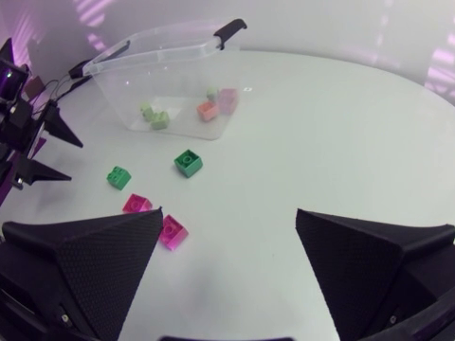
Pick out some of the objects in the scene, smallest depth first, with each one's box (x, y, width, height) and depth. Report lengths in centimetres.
- pink toy block: [159, 215, 30, 36]; 25.2 cm
- clear plastic bin: [83, 19, 163, 120]; 28.7 cm
- pink toy block: [122, 194, 31, 19]; 28.9 cm
- green toy block: [207, 87, 12, 15]; 30.8 cm
- green toy block: [174, 150, 29, 28]; 32.5 cm
- green toy block: [107, 167, 24, 23]; 32.8 cm
- pink toy block: [197, 101, 22, 20]; 33.3 cm
- pink toy block: [218, 89, 20, 26]; 37.4 cm
- green toy block: [140, 102, 15, 19]; 37.5 cm
- green toy block: [151, 111, 19, 19]; 38.7 cm

